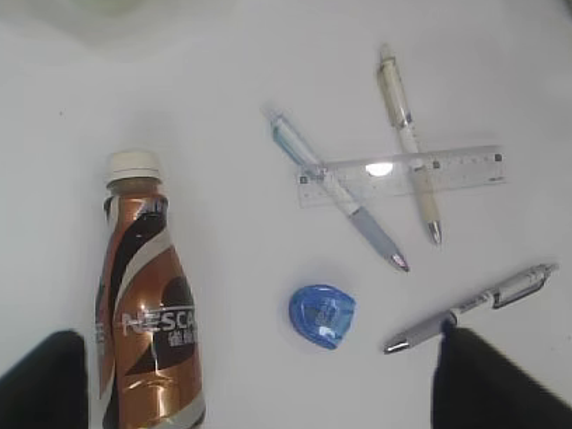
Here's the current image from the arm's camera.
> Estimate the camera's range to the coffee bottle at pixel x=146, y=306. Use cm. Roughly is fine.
I'd estimate 38 centimetres.
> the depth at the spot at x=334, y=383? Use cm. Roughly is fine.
I'd say 46 centimetres.
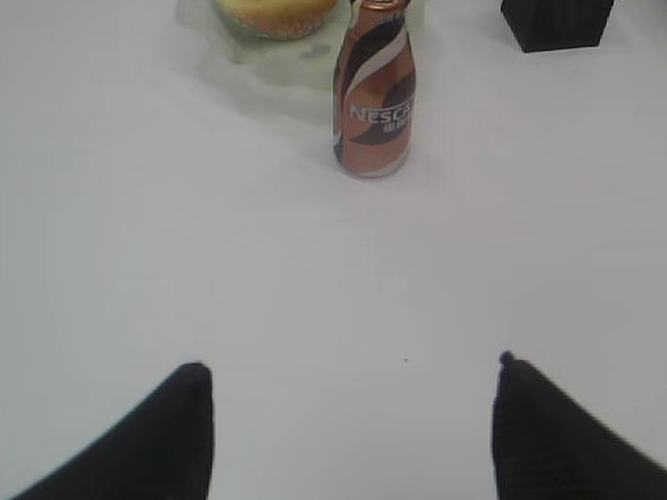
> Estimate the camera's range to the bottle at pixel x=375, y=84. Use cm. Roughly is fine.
I'd estimate 42 centimetres.
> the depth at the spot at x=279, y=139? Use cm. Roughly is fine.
I'd say 51 centimetres.
